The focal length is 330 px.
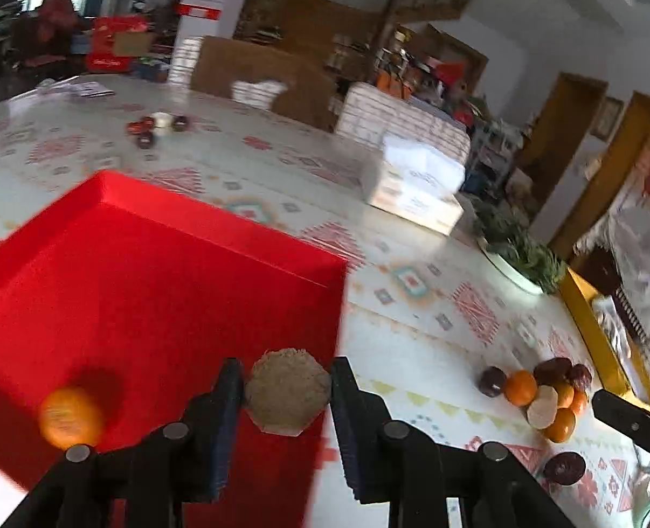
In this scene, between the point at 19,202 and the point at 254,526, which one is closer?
the point at 254,526

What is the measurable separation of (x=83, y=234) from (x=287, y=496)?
23.8 cm

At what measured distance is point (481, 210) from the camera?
0.54 meters

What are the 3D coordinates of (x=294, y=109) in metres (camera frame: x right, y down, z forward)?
(-0.076, -0.427, 0.842)

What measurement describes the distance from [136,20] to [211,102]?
88.83 inches

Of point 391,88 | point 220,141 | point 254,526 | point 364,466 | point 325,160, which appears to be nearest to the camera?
point 364,466

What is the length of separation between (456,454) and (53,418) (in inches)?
6.12

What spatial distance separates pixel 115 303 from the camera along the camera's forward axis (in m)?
0.18

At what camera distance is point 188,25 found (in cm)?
187.2

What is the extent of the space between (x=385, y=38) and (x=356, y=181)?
2.82 m

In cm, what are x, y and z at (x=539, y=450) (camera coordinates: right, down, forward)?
(21.0, 16.9, 22.8)

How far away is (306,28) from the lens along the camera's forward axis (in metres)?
3.19

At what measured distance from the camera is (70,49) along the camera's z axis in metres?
2.07

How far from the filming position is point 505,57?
137.72 inches

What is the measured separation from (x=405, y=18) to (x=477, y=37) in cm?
105.1

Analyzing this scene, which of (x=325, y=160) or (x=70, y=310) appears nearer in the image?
(x=70, y=310)

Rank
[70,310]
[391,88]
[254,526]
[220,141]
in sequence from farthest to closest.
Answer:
[391,88] > [220,141] > [70,310] > [254,526]

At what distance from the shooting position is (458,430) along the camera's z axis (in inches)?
8.57

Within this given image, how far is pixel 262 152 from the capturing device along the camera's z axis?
18.29 inches

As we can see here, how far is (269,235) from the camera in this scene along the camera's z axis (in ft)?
0.84

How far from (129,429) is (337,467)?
0.12m

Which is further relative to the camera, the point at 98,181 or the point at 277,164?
the point at 277,164

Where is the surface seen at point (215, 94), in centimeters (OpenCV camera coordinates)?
(-28.8, -47.5, 79.8)
